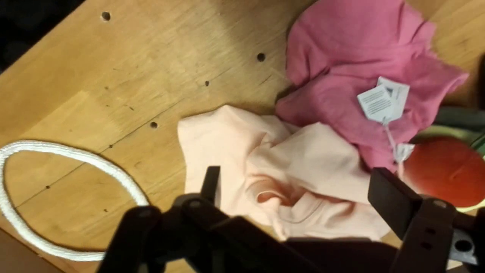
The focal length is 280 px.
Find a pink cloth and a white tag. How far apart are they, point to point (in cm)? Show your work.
Pink cloth: at (359, 40), depth ≈ 29.1 cm
White tag: at (374, 99), depth ≈ 28.6 cm
Gap in the image plane ≈ 6.4 cm
Depth gap = 29.1 - 28.6 = 0.5 cm
Total distance = sqrt(gap in the image plane^2 + depth gap^2) = sqrt(6.4^2 + 0.5^2) = 6.4 cm
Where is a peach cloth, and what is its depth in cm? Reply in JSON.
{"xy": [278, 194], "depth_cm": 32.8}
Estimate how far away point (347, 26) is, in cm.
28.7
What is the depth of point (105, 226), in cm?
43.9
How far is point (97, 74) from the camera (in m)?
0.334
